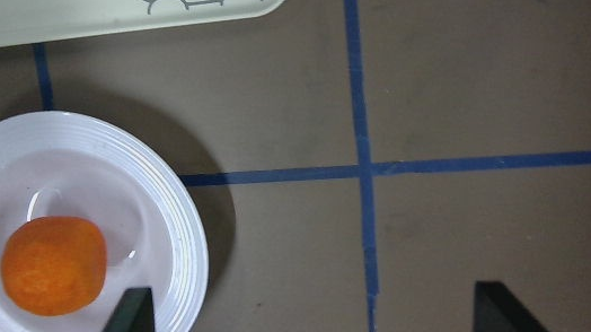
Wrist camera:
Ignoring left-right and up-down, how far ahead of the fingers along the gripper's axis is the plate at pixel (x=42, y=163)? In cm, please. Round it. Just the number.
25
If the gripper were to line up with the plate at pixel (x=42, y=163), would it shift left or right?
left
